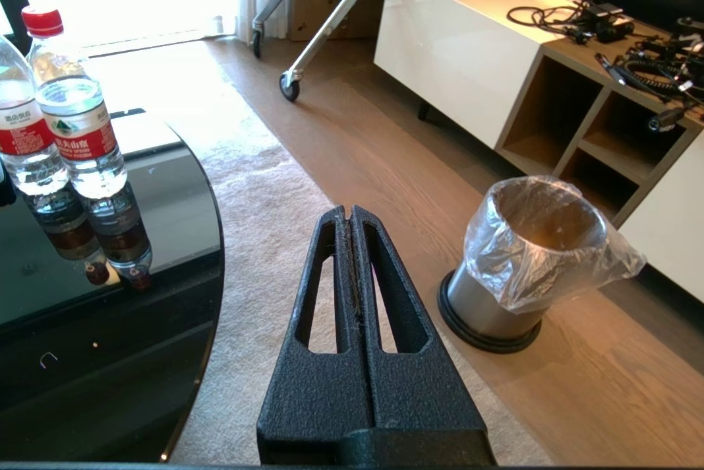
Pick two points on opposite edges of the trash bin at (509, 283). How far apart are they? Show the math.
True size ≈ 36.6 cm
Edge pixels: (456, 336), (591, 204)
Apparent size = √((591 − 456)² + (336 − 204)²) = 189 px
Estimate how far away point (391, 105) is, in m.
1.61
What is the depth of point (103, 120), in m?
0.44
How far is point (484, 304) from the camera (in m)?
0.87
